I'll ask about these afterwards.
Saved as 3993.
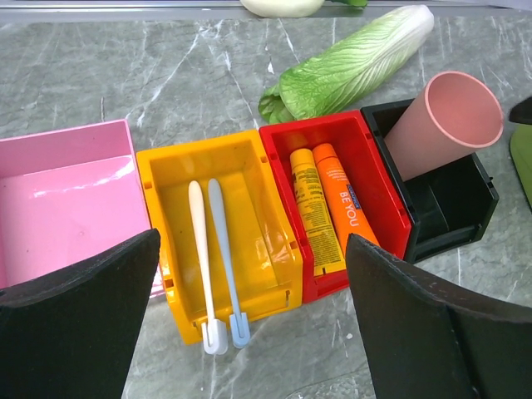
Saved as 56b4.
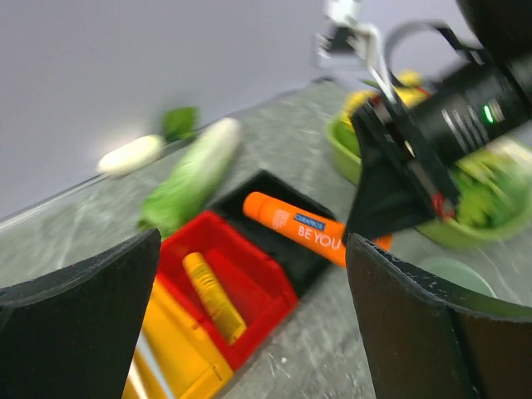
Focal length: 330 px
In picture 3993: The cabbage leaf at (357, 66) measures 2.9 in across.
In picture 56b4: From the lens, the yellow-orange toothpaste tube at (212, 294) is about 17.1 in away.
